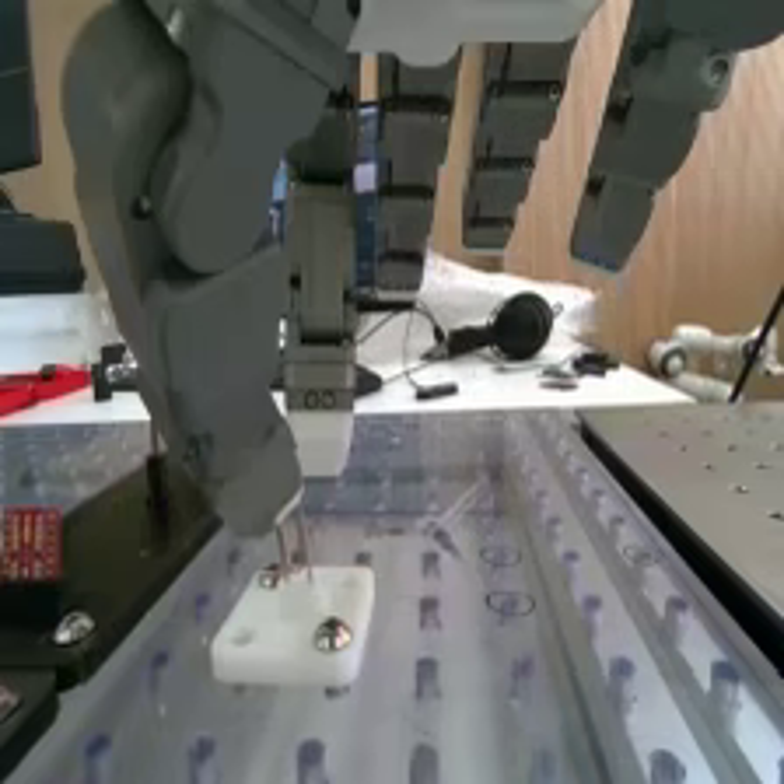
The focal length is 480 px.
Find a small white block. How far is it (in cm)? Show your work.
Position in the image: (292, 628)
Edge pixels: (226, 622), (366, 628)
Size in the image = √((366 - 226)² + (628 - 622)²) = 140 px
Real size ≈ 4.0 cm
Depth = focal length · real size / size in the image = 480 · 4.0 / 140 = 13.7 cm
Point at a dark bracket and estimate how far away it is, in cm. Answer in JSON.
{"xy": [113, 568], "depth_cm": 16.6}
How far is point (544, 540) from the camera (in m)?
0.182
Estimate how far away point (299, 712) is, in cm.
11.4
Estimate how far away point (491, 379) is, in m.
0.797
